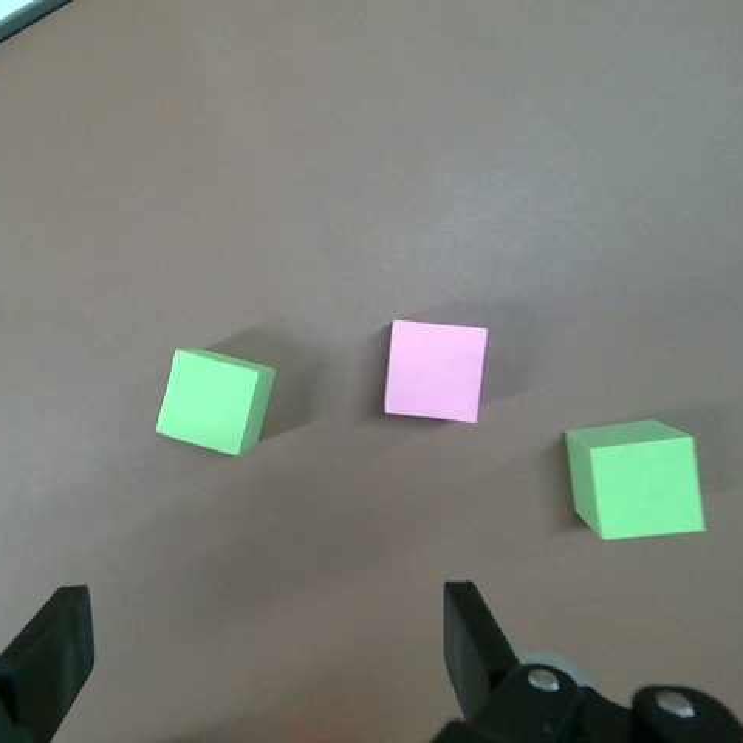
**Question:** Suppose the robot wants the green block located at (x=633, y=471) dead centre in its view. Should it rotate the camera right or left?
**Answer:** Right

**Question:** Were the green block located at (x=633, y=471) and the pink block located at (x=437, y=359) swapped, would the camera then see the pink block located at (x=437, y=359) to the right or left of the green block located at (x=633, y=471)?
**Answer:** Right

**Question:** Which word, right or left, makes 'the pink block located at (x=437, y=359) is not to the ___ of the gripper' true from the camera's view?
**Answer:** Left

